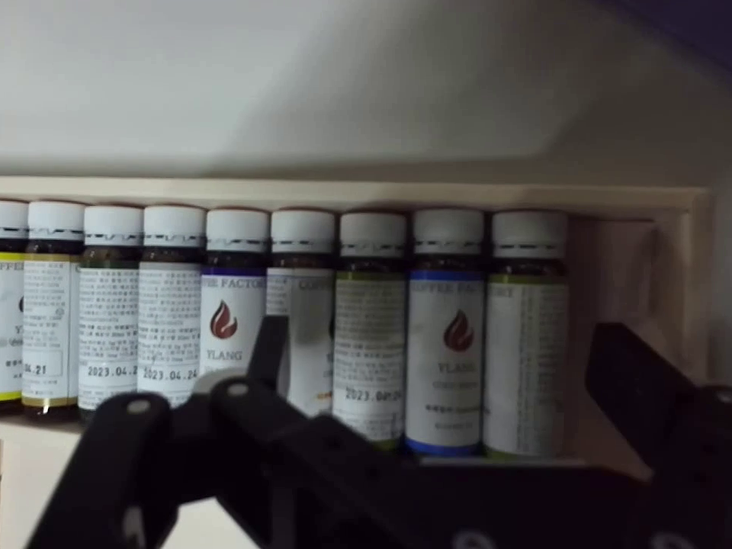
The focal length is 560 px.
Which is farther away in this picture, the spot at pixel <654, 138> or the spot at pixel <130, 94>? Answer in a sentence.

The spot at pixel <130, 94> is the farther one.

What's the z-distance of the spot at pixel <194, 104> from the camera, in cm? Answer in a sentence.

The depth is 20.7 centimeters.

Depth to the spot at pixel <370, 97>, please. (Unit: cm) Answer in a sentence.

It's 19.5 centimeters away.

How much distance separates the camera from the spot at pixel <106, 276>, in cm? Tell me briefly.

Close to 18.7 centimeters.

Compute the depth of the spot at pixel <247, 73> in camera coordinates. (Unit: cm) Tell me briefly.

Roughly 20.3 centimeters.

